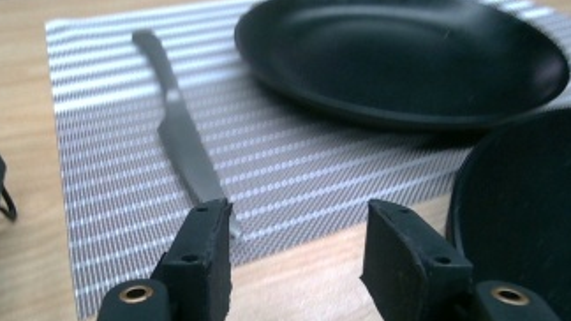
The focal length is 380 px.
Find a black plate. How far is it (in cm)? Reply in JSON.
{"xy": [423, 62], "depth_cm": 26.9}
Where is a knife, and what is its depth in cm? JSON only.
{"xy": [182, 143], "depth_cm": 20.5}
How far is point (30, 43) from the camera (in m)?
0.304
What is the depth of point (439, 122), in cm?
18.6
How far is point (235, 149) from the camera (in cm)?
21.2
